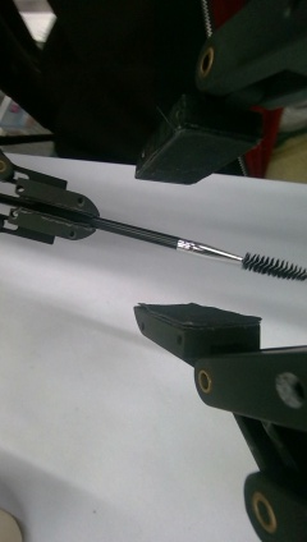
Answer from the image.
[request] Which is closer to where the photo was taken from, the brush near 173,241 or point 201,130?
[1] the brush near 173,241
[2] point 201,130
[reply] 2
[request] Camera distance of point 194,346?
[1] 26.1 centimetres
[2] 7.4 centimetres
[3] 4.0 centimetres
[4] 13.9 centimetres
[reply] 2
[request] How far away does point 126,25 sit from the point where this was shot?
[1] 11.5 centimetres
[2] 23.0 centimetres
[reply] 2
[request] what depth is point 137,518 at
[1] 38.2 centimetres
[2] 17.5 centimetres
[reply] 2
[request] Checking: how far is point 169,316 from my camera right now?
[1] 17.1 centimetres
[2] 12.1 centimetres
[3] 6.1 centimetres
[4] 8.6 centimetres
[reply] 4
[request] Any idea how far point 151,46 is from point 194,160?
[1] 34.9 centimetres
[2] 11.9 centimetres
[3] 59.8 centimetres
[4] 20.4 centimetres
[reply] 4
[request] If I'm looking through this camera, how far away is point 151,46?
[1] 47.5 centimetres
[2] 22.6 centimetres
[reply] 2
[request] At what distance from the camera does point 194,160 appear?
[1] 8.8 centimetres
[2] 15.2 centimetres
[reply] 1
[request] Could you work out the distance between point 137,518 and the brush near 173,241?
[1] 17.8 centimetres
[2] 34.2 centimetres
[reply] 1
